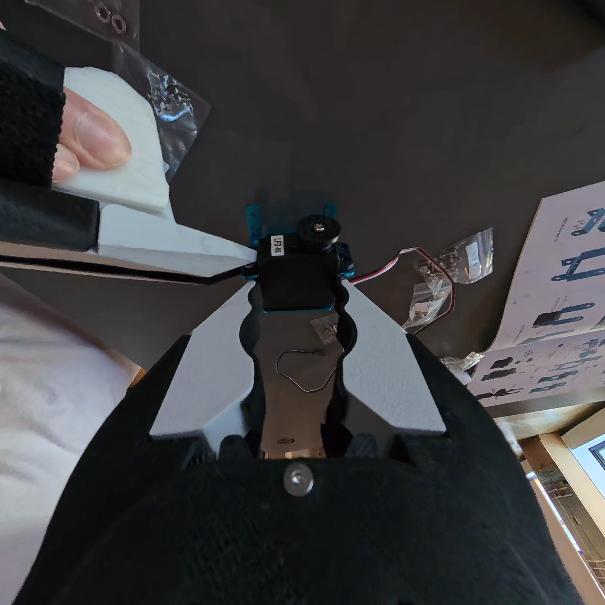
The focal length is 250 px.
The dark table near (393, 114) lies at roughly 14 cm from the camera.
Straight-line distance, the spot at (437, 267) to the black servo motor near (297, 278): 14 cm.
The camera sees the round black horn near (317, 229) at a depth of 12 cm.
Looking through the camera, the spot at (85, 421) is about 26 cm away.
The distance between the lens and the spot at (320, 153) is 15 cm.
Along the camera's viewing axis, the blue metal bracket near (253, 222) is 13 cm out.
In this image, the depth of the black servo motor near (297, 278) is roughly 13 cm.
